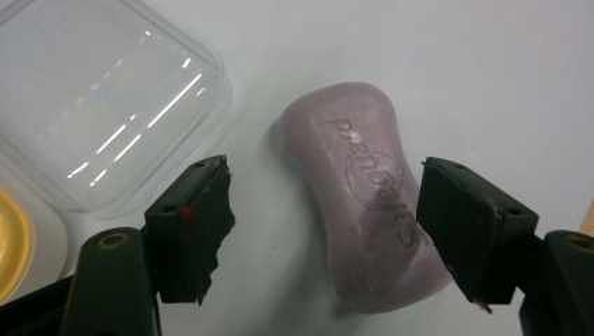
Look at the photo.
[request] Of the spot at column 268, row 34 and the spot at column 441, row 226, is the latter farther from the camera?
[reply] Nope
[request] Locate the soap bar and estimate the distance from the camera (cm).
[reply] column 371, row 203, 11.0 cm
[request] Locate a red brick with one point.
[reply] No red brick in view
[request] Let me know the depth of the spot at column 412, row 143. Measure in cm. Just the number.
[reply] 15.1
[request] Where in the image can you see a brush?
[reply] Not in view
